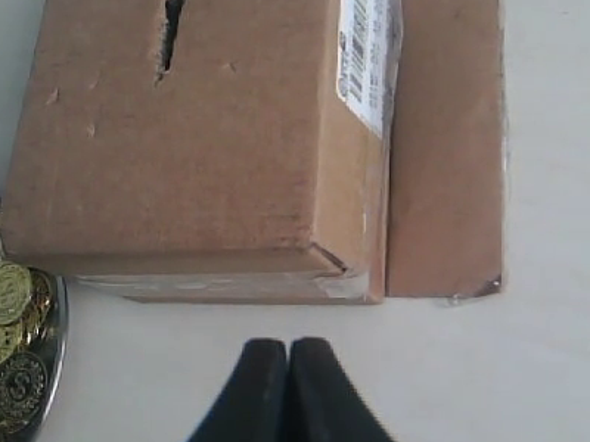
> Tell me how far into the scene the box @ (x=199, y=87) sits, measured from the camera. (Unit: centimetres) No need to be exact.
I'd estimate 27cm.
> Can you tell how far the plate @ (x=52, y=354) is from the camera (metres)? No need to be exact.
It's roughly 0.37m from the lens.
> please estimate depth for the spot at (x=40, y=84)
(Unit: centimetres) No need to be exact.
Roughly 30cm from the viewpoint.
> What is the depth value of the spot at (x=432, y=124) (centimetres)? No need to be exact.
About 35cm.
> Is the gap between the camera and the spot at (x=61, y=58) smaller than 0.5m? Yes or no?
yes
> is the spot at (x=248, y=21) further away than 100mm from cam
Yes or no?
yes
